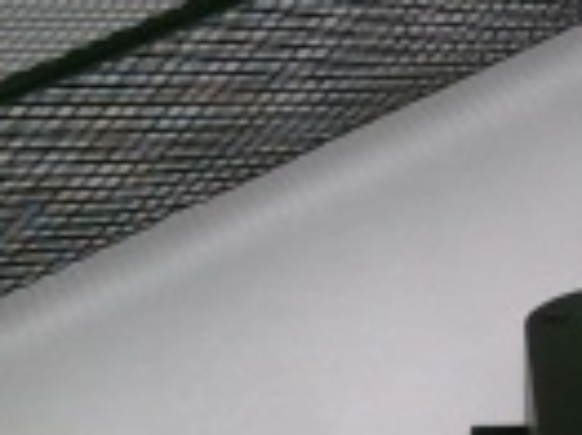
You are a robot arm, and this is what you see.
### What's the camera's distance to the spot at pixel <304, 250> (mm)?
About 212 mm

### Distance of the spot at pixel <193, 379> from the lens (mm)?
About 202 mm

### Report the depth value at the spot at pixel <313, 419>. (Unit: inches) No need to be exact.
About 8 in

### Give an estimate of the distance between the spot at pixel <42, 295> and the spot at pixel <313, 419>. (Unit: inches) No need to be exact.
About 3 in

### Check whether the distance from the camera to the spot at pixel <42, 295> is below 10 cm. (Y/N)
N

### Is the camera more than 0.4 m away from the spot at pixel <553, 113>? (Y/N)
N

